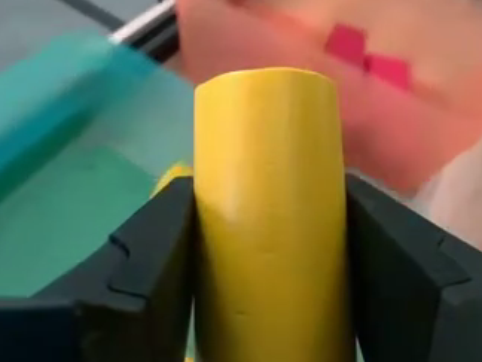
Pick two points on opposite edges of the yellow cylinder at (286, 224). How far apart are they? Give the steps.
Real size ≈ 2.6 cm
Edges: (201, 225), (344, 224)
Apparent size = √((344 - 201)² + (225 - 224)²) = 143 px
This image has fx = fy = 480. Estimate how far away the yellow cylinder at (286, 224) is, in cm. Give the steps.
Distance = focal length · real size / apparent size = 480 · 2.6 / 143 = 8.7 cm
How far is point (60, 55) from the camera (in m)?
0.22
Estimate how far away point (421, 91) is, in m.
0.33
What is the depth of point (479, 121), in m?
0.23
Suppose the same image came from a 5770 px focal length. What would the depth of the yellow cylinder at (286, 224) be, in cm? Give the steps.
Distance = focal length · real size / apparent size = 5770 · 2.6 / 143 = 104.9 cm
